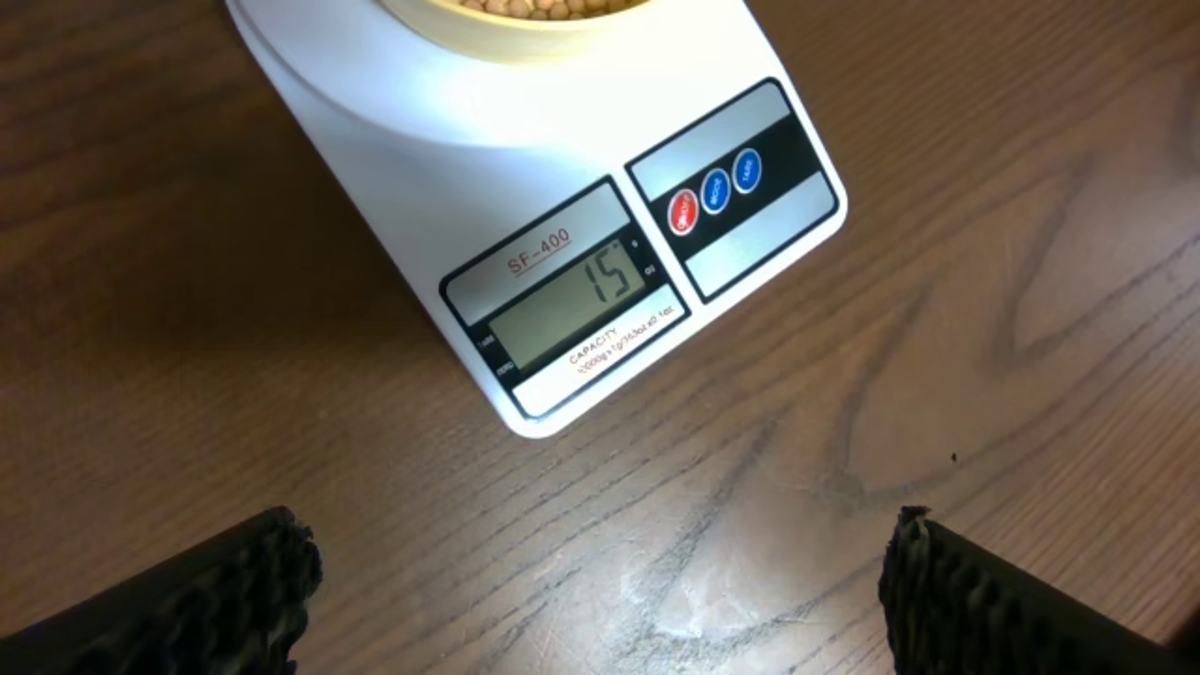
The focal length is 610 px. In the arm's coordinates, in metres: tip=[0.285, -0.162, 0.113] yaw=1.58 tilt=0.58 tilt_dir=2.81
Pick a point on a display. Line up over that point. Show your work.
Display: pixel (597, 284)
Where the gripper would land: (527, 464)
Error right in the image ≈ 0.021 m
Error up in the image ≈ 0.061 m
Image right, in the arm's axes = (cos(yaw), sin(yaw)) = (cos(1.58), sin(1.58)) = (-0.009, 1.000)
Image up, in the arm's axes = (-sin(yaw), cos(yaw)) = (-1.000, -0.009)
Move = error right × image right + error up × image up = 0.021 × (-0.009, 1.000) + 0.061 × (-1.000, -0.009) = (-0.061, 0.020) m
New position = tip + move = (0.285, -0.162) + (-0.061, 0.020) = (0.224, -0.142) m
Length of the move = √((-0.061)² + 0.020²) = 0.064 m
Lined up to begin with (within 0.02 m)? 0.064 ≥ 0.02, so no
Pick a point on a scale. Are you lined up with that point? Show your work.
Scale: pixel (589, 194)
Where the gripper would land: (527, 464)
Error right in the image ≈ 0.017 m
Error up in the image ≈ 0.090 m
Image right, in the arm's axes = (cos(yaw), sin(yaw)) = (cos(1.58), sin(1.58)) = (-0.009, 1.000)
Image up, in the arm's axes = (-sin(yaw), cos(yaw)) = (-1.000, -0.009)
Move = error right × image right + error up × image up = 0.017 × (-0.009, 1.000) + 0.090 × (-1.000, -0.009) = (-0.090, 0.016) m
New position = tip + move = (0.285, -0.162) + (-0.090, 0.016) = (0.195, -0.146) m
Length of the move = √((-0.090)² + 0.016²) = 0.091 m
Lined up (within 0.02 m)? 0.091 ≥ 0.02, so no
